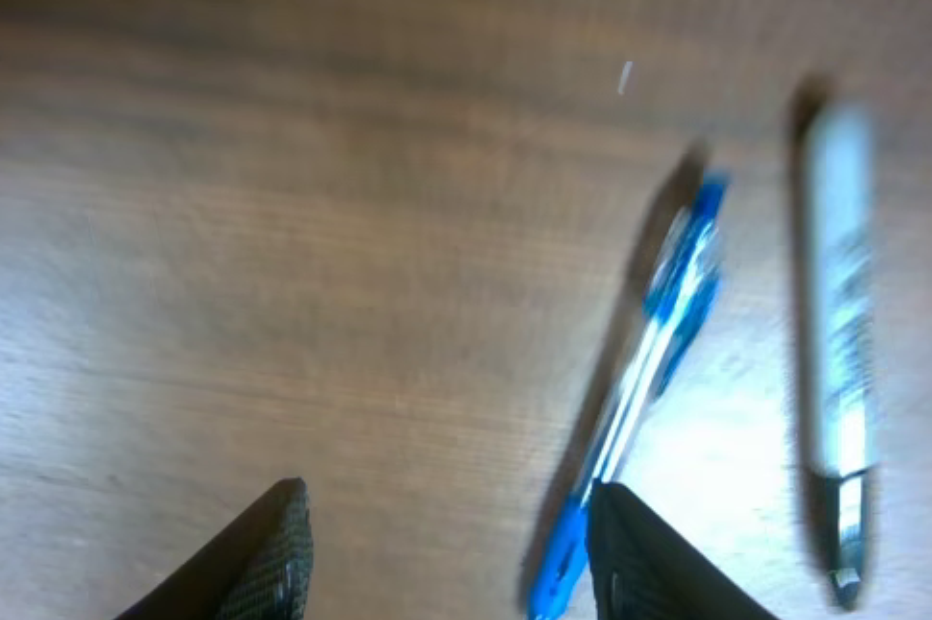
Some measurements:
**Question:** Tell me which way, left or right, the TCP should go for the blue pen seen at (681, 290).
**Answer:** right

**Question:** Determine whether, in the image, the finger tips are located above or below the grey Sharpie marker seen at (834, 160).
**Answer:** below

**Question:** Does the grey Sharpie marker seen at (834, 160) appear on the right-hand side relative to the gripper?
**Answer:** yes

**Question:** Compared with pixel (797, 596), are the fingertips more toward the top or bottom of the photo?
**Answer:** top

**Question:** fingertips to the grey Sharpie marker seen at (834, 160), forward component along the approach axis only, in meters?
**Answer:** 0.05 m

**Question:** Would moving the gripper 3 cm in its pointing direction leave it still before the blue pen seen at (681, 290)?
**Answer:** yes

